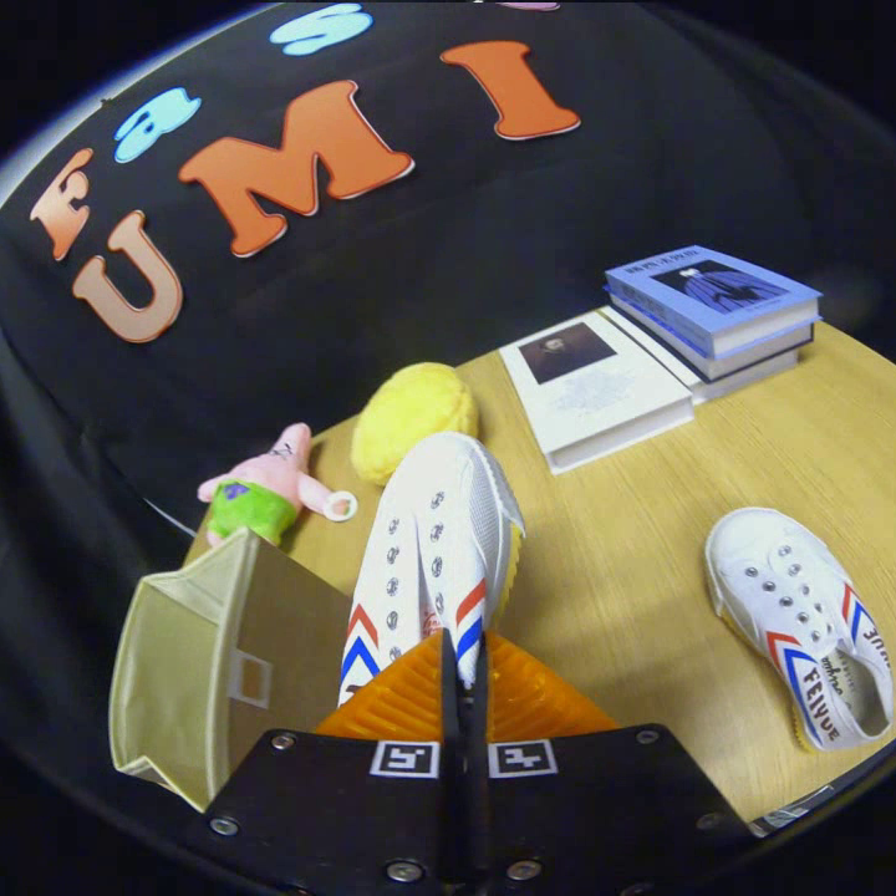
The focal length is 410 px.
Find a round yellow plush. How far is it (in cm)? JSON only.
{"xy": [412, 418], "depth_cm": 44.1}
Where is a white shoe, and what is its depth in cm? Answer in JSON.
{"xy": [432, 549], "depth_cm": 16.0}
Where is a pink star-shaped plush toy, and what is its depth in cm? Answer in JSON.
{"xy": [269, 490], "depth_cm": 51.3}
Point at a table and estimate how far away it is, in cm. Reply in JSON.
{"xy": [655, 498], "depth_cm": 33.8}
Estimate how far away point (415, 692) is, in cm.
9.8
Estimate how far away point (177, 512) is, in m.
1.00
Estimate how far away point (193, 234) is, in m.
0.55
